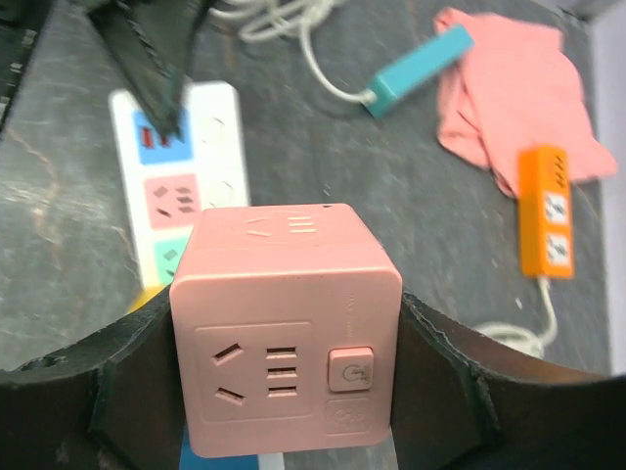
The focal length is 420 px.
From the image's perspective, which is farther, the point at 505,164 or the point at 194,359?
the point at 505,164

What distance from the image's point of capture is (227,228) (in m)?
0.132

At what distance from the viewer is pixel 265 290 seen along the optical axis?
104 mm

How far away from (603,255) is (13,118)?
0.697 metres

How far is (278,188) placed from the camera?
1.370ft

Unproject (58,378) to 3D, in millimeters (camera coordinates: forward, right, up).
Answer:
(58, -36, -21)

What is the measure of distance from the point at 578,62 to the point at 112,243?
717 millimetres

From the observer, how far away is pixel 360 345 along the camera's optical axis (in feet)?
0.371

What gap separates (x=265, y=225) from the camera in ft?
0.443

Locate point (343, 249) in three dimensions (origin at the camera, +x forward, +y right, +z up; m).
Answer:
(0.118, 0.008, -0.004)

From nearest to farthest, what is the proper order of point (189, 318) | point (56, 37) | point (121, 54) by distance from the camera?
1. point (189, 318)
2. point (121, 54)
3. point (56, 37)

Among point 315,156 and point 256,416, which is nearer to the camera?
point 256,416

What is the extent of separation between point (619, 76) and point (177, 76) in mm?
692

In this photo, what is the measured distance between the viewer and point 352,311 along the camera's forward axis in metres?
0.109

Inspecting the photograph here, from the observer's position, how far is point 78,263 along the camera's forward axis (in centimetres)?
33.3

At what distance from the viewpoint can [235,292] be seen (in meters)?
0.103

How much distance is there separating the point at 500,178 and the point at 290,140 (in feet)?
0.887

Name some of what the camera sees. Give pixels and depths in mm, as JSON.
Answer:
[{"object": "pink cube", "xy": [282, 333], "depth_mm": 108}, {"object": "strip", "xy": [174, 186], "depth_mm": 268}]
